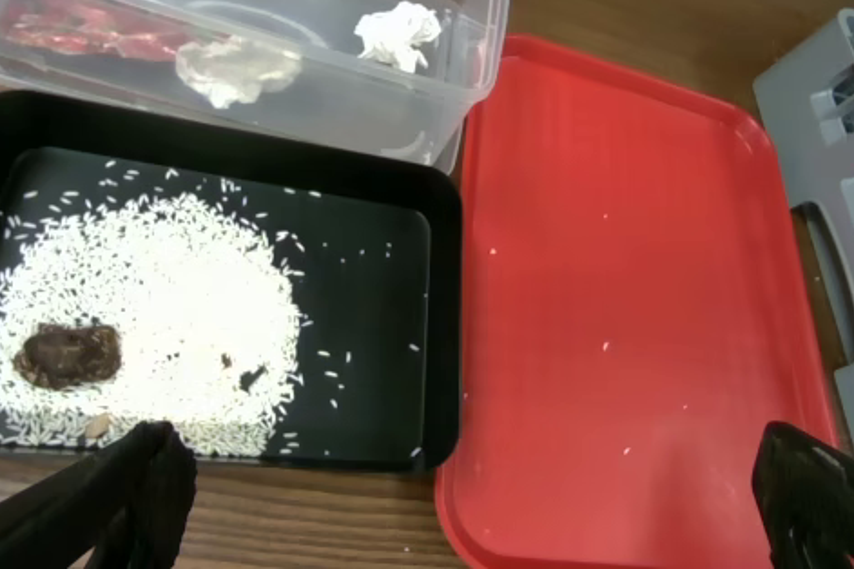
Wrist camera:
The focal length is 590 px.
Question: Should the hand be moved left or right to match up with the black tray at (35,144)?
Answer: left

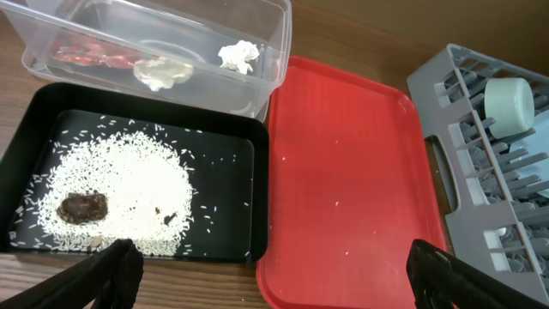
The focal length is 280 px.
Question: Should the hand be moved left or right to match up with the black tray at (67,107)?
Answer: left

